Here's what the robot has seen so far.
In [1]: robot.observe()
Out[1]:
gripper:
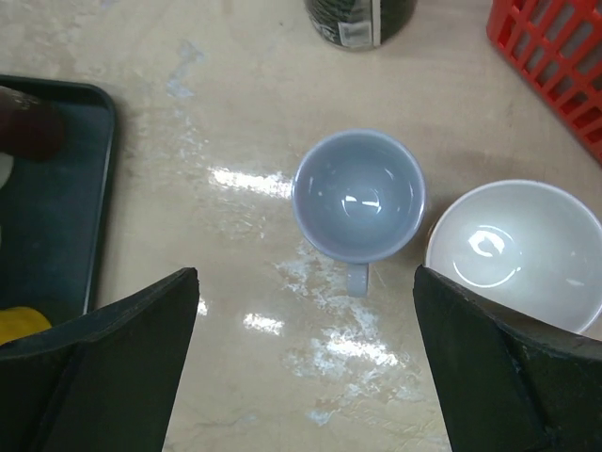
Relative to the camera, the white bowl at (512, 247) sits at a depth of 29.9 centimetres.
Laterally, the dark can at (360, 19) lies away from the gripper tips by 4.1 centimetres to the right.
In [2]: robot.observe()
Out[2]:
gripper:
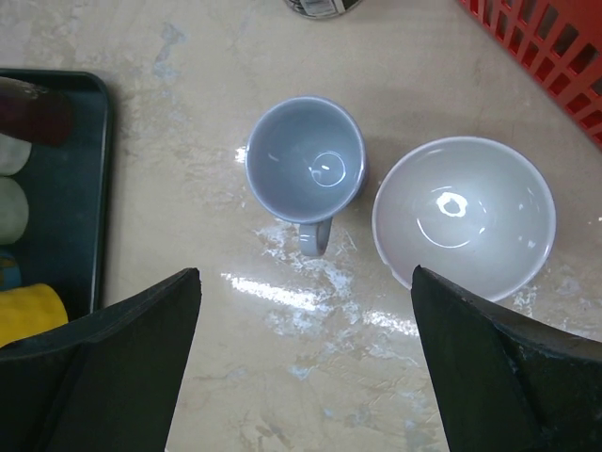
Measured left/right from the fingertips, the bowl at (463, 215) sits 12.9 centimetres to the right.
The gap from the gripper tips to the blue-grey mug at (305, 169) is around 18.6 centimetres.
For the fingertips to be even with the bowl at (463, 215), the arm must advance 12.3 centimetres.
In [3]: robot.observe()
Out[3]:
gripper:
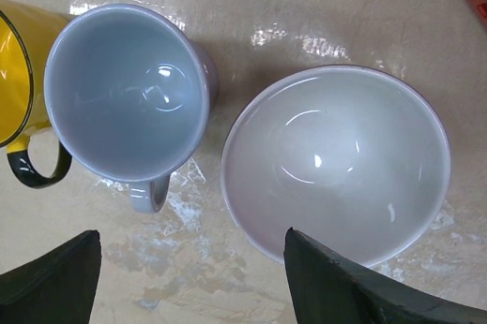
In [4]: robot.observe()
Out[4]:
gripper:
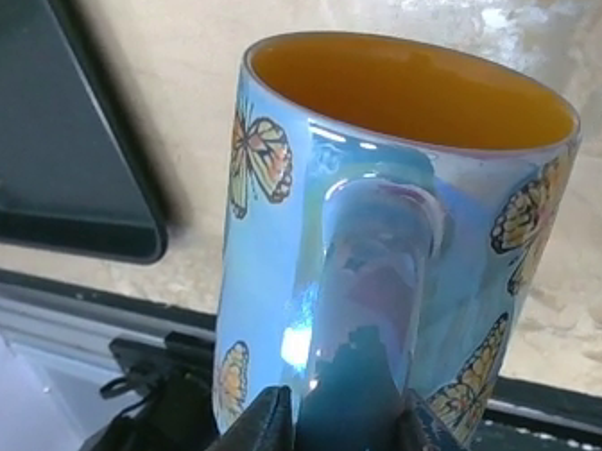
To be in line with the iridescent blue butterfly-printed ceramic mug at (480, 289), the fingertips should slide 3.0 centimetres to the right.
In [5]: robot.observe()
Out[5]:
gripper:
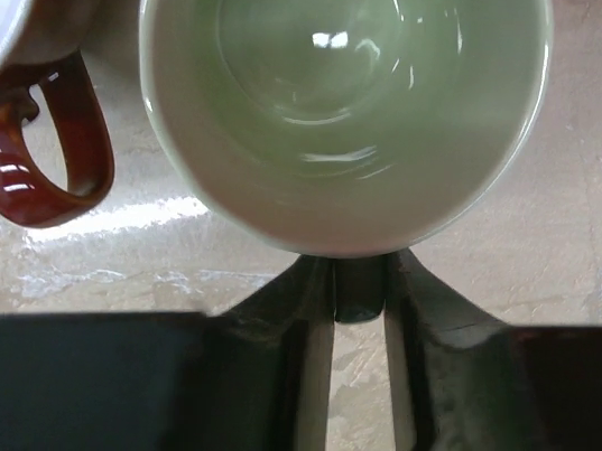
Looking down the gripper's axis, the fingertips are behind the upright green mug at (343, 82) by 6.1 centimetres.
